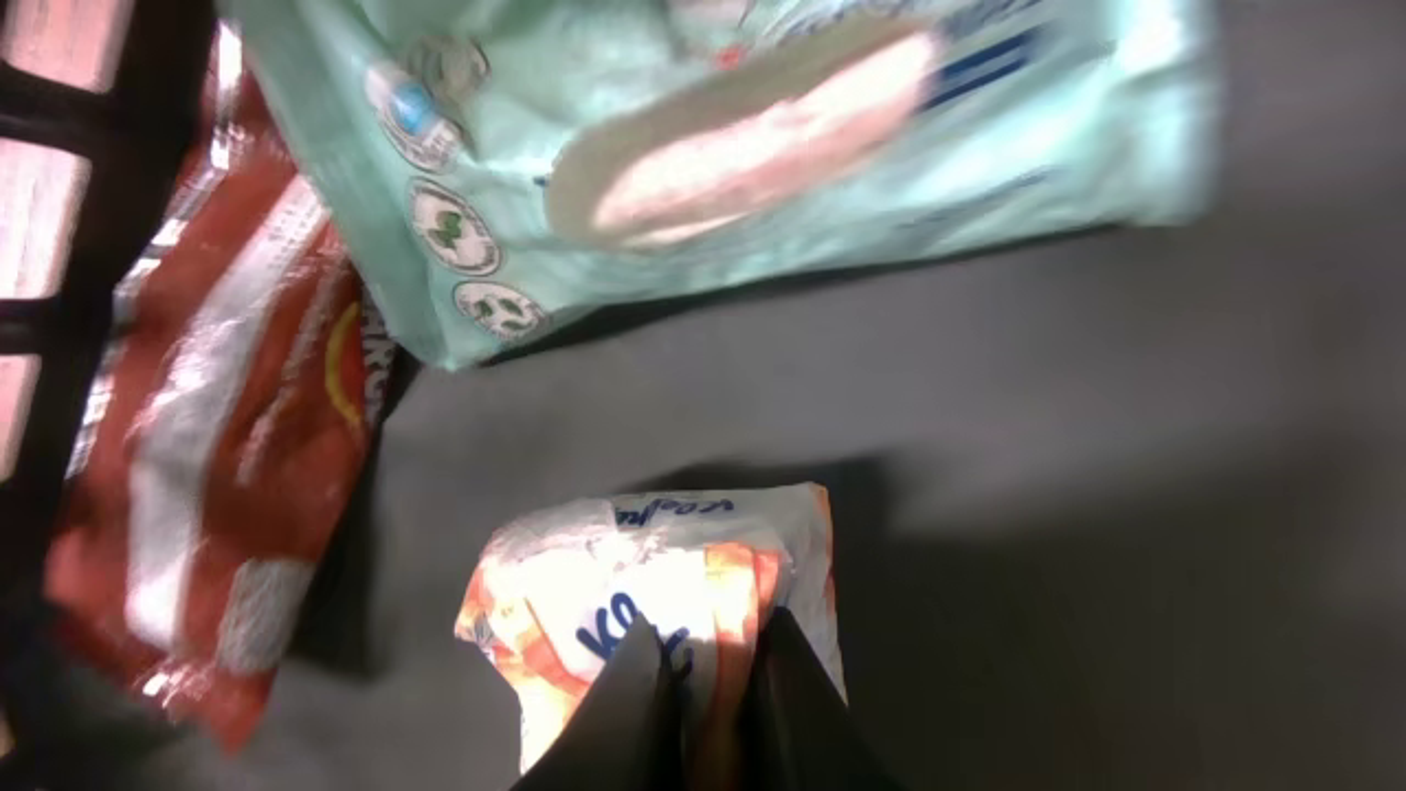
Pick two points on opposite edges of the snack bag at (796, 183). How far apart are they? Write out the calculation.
True size ≈ 13.4 cm
Opposite edges: (315, 183), (1207, 183)
Apparent size = 1207 − 315 = 892 px
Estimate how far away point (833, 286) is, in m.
0.12
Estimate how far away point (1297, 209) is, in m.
0.11
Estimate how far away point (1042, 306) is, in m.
0.12
